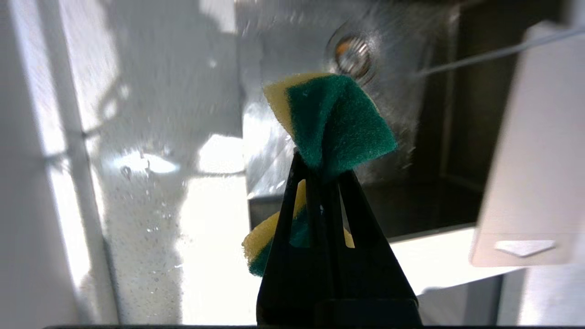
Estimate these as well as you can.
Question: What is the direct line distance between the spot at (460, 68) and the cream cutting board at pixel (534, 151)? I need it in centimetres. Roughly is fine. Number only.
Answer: 22

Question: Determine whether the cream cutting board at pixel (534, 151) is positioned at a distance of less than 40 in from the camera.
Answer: yes

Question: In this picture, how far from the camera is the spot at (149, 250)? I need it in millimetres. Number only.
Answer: 350

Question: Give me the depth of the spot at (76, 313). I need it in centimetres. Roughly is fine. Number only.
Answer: 28

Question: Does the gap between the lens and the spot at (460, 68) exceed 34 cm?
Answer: yes

